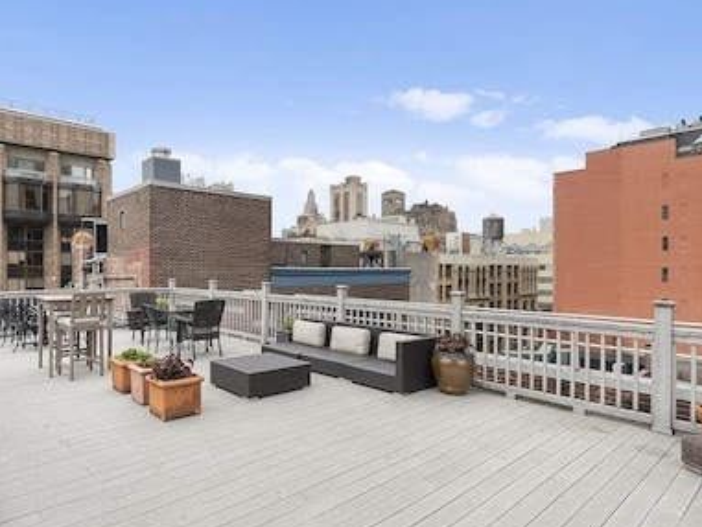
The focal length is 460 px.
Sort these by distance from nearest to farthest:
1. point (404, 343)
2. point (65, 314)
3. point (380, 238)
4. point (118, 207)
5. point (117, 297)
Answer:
point (404, 343) < point (65, 314) < point (117, 297) < point (118, 207) < point (380, 238)

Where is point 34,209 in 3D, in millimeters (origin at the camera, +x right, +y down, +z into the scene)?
(-22259, -3784, 29249)

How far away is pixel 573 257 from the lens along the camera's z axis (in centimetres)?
3685

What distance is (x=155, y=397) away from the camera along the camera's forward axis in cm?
431

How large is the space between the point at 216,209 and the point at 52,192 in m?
23.1

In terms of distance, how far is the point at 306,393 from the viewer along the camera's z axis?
5413 millimetres

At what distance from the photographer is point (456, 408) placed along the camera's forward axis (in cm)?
505

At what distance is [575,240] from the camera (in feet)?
121

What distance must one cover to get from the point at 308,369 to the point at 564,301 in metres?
35.6

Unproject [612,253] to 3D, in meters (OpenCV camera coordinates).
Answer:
(18.24, -0.67, 35.24)

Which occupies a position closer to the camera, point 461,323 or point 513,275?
point 461,323

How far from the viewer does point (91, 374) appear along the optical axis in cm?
598

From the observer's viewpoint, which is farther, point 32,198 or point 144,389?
point 32,198

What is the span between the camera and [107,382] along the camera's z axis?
5.61 metres

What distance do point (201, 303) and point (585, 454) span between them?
532cm

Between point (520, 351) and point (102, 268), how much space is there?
15.3 meters

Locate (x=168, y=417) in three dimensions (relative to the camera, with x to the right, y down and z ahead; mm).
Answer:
(-1822, 1527, 4285)

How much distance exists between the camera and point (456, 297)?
239 inches

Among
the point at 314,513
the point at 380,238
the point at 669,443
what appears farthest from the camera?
the point at 380,238

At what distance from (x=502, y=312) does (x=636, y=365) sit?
1.41 m

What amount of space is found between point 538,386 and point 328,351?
2687 mm

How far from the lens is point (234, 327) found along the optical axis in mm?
9534

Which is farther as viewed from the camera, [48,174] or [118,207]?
[48,174]
